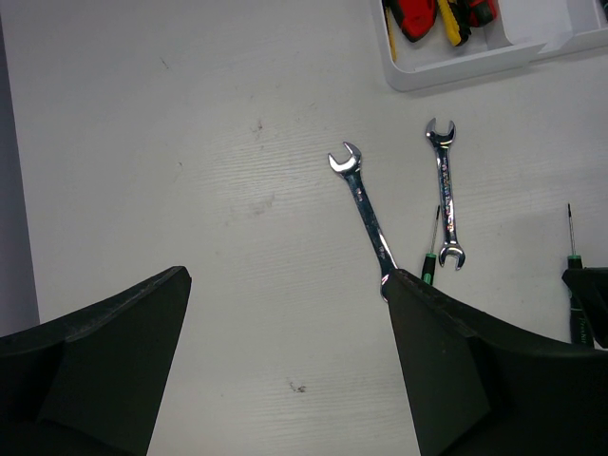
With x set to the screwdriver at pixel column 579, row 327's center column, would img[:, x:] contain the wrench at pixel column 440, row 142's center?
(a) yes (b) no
(b) no
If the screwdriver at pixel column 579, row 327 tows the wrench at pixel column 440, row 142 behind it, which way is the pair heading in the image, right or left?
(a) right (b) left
(a) right
